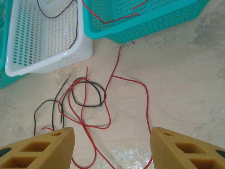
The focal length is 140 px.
depth from camera for the white basket located at (46, 65)
Answer in m. Leave out the unit. 0.321
Is the spot at pixel (171, 113) nearer than 0.1m to the camera or not? No
Taking depth into account, what's the distance between the white basket located at (46, 65) and the spot at pixel (171, 113), in m? Leave out the unit. 0.295
